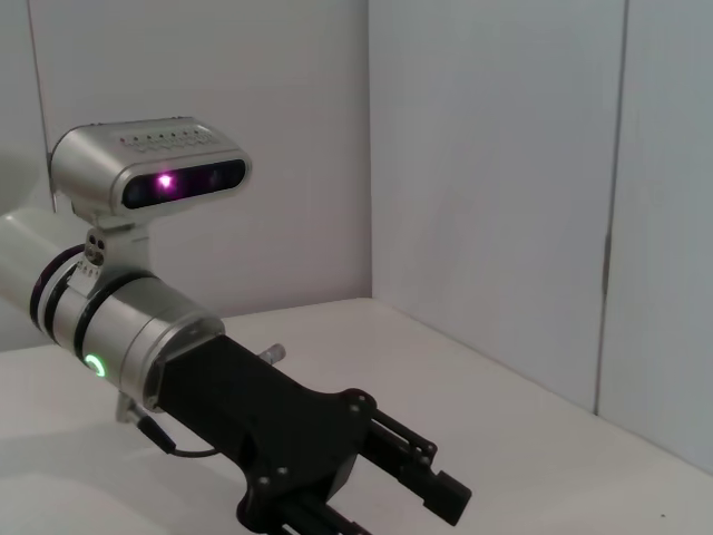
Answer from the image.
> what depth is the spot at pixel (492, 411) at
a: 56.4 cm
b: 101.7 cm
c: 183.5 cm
a
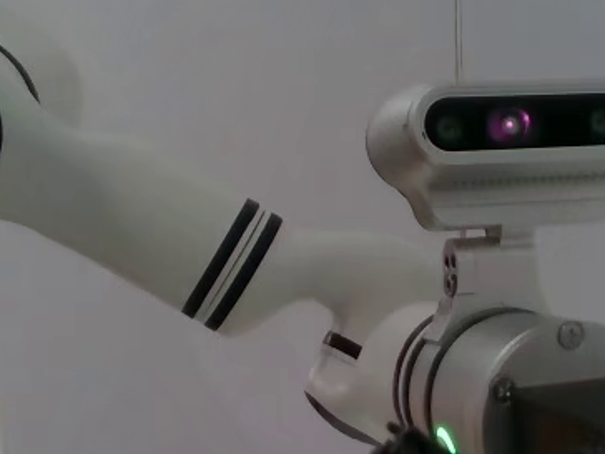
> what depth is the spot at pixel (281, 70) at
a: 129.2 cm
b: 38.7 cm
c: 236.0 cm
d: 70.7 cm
d
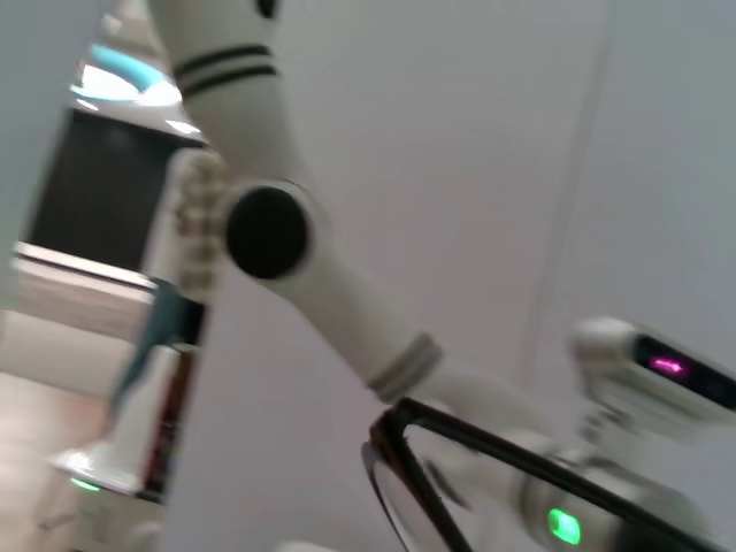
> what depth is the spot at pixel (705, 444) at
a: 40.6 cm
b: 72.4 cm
b
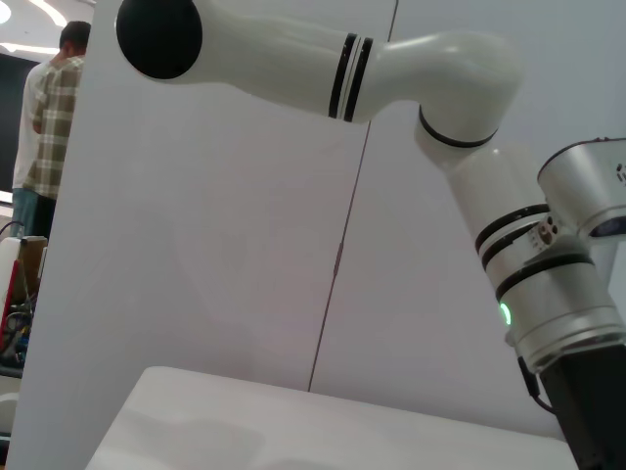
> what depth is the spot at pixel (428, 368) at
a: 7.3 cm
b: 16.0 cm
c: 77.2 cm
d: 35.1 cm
c
